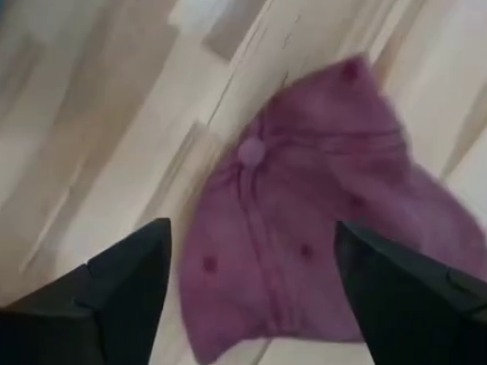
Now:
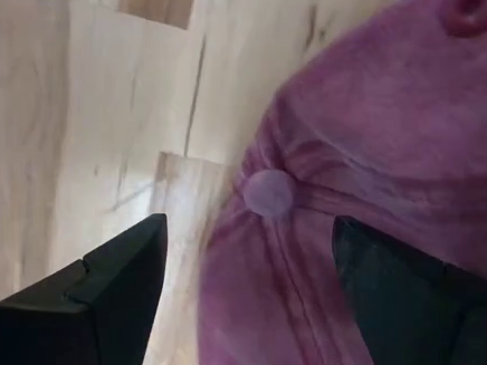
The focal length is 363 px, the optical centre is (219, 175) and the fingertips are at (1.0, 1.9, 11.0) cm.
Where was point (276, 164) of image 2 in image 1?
[259, 136]
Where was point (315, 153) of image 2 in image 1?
[280, 135]
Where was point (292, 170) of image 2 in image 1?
[266, 142]
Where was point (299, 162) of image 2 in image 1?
[271, 139]
